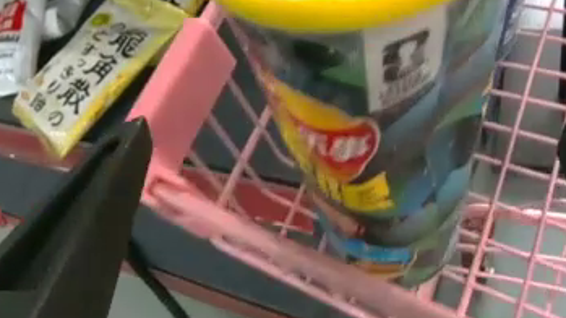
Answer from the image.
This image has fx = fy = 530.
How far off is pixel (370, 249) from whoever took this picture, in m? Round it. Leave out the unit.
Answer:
0.19
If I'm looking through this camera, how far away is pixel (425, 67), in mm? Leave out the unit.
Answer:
100
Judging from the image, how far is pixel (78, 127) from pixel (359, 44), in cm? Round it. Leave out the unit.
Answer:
48
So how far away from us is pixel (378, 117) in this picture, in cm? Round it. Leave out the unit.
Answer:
11
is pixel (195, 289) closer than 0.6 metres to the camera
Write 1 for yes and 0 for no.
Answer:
0
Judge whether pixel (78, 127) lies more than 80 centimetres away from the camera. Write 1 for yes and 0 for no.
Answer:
0
